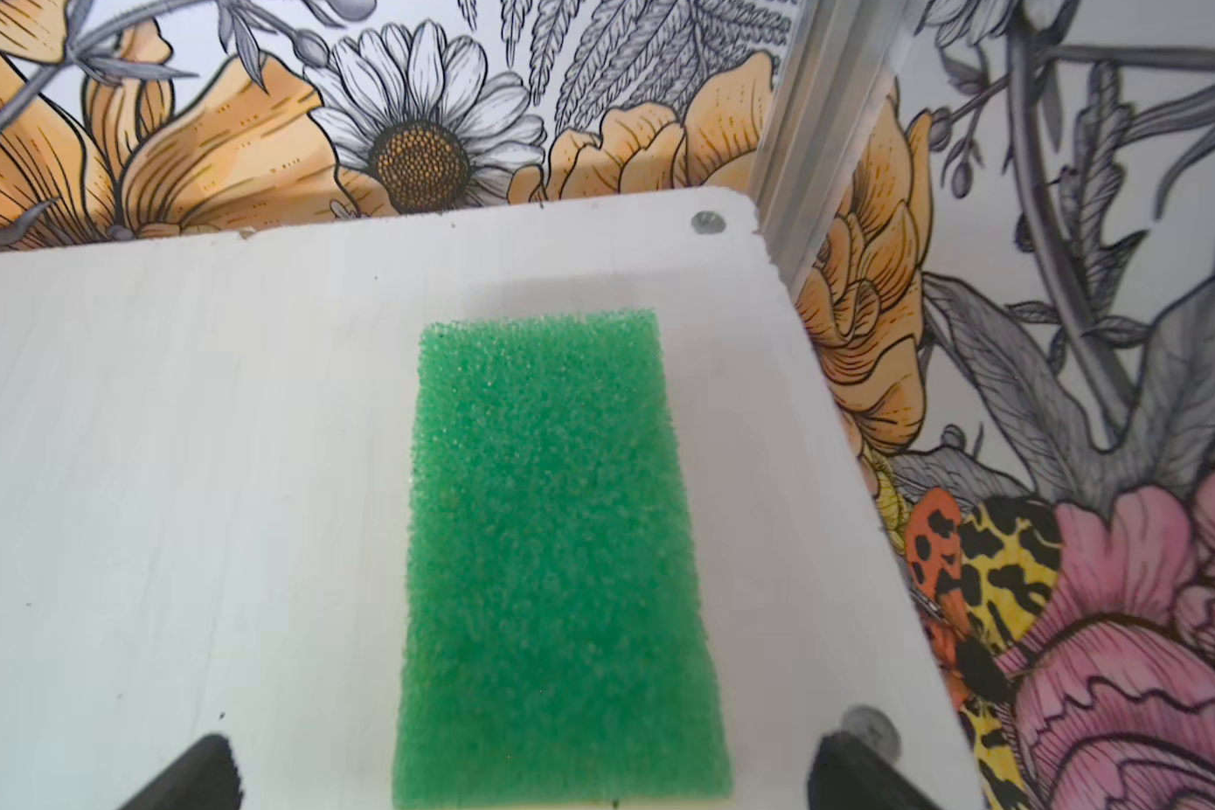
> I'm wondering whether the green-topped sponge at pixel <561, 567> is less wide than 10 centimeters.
Yes
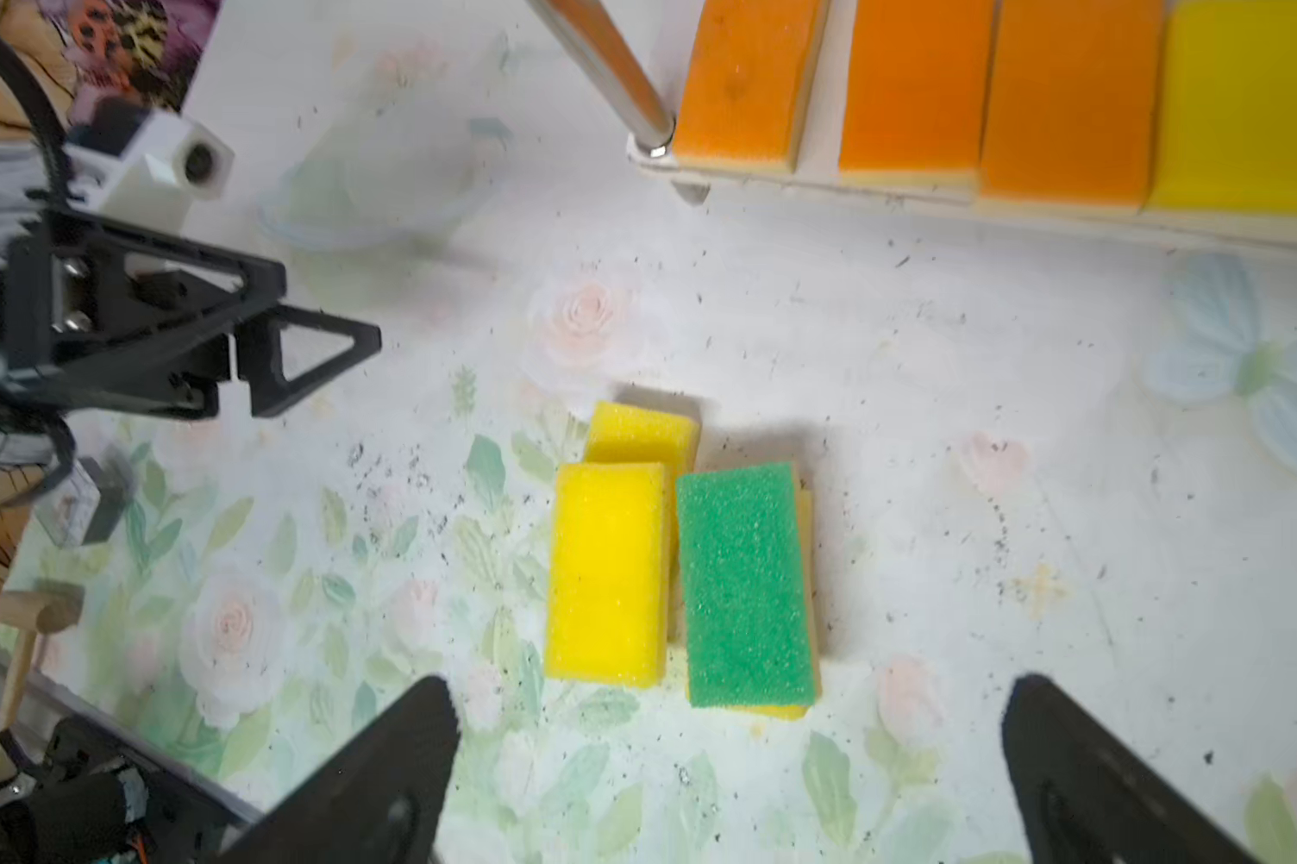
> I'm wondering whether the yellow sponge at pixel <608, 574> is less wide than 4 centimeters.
No
